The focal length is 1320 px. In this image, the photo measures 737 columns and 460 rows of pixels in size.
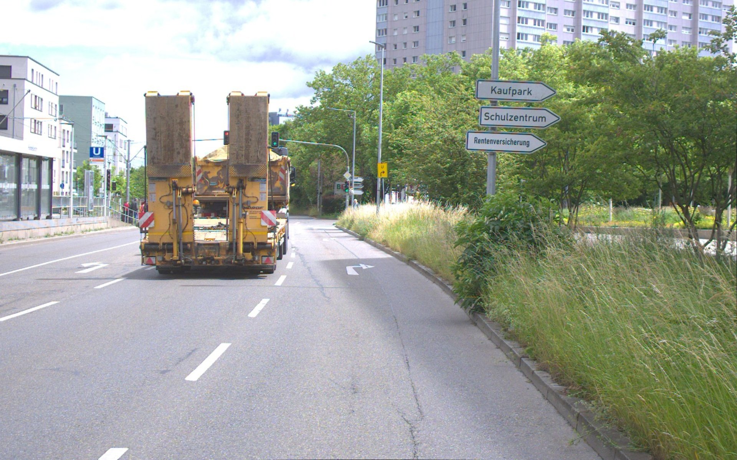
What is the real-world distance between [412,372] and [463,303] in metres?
7.42

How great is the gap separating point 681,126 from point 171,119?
10.3 meters

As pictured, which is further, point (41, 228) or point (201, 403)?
point (41, 228)

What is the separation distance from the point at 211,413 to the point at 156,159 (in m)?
14.8

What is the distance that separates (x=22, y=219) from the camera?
43.5 m

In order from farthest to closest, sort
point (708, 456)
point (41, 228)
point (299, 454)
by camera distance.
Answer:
point (41, 228) → point (299, 454) → point (708, 456)

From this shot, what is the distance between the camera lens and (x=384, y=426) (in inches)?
363

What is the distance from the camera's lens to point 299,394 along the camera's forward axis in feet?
34.7

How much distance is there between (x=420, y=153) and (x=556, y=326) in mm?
56022

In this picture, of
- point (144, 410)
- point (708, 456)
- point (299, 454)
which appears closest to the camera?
point (708, 456)

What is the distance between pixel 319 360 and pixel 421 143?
45.1 metres

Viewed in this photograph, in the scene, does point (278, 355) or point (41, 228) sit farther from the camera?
point (41, 228)

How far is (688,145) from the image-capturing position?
711 inches

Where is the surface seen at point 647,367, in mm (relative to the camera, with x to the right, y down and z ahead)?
(1633, 817, 7625)

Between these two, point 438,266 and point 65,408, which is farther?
point 438,266

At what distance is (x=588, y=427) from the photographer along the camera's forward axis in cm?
869

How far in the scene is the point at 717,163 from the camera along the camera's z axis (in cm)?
1771

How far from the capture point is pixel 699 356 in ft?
21.6

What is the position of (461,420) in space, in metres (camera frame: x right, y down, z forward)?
(0.68, 1.39, 9.42)

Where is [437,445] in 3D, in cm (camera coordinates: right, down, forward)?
(46, 143, 859)

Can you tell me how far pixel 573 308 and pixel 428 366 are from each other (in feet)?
6.08

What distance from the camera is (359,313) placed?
1791cm

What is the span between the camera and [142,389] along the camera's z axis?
10.8 m
